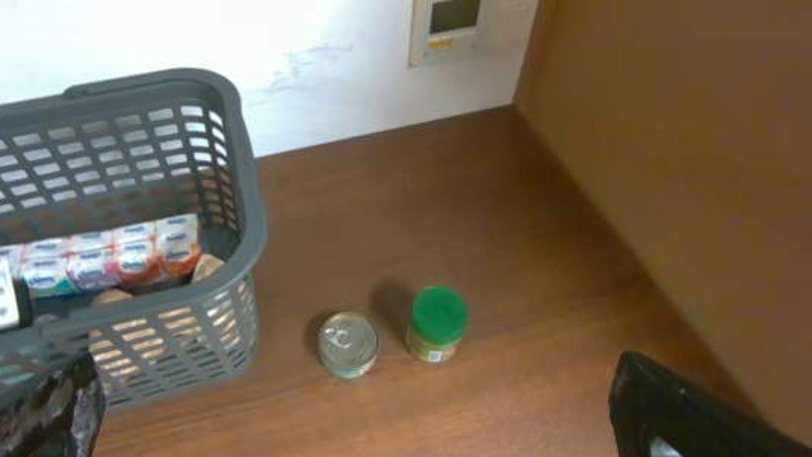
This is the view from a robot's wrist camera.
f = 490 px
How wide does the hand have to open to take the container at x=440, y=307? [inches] Around 2.4in
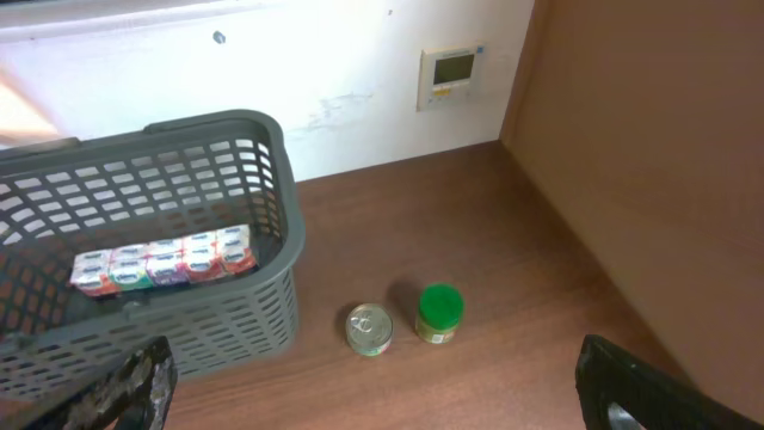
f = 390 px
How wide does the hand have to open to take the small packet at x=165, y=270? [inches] Around 2.1in
